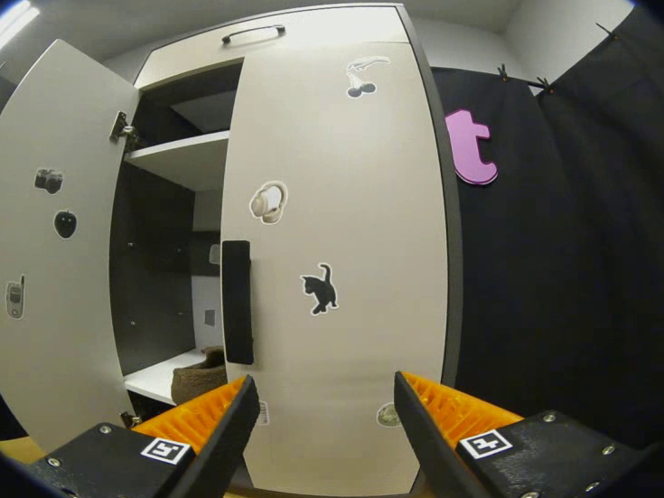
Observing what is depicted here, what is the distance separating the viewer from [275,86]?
32.9cm

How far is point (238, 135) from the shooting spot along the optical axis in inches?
12.94

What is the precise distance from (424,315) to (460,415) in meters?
0.19

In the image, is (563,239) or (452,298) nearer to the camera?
(452,298)

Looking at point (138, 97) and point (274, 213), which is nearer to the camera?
point (274, 213)

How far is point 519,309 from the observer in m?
0.65

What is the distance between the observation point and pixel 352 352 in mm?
289

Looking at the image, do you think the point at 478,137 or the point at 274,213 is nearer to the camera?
the point at 274,213

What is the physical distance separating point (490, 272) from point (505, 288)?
6.7 centimetres

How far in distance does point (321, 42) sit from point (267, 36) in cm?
10.6

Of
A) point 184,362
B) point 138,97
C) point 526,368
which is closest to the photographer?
point 138,97

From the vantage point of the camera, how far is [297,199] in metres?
0.31

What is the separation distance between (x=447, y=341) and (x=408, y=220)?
0.499 feet

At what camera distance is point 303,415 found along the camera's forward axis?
290 millimetres

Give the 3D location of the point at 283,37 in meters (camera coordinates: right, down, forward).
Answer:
(-0.075, -0.388, 0.343)

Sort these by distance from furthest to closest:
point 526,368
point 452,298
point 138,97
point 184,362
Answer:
point 526,368 > point 184,362 > point 138,97 > point 452,298

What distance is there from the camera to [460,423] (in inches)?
3.50

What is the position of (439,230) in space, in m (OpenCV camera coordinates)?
(0.112, -0.022, 0.286)

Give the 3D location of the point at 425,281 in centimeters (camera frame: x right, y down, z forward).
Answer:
(9.7, 3.8, 28.4)

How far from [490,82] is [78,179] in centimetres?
114.6

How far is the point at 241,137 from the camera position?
1.074ft

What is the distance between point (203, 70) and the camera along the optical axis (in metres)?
0.37

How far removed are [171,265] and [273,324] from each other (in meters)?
0.42
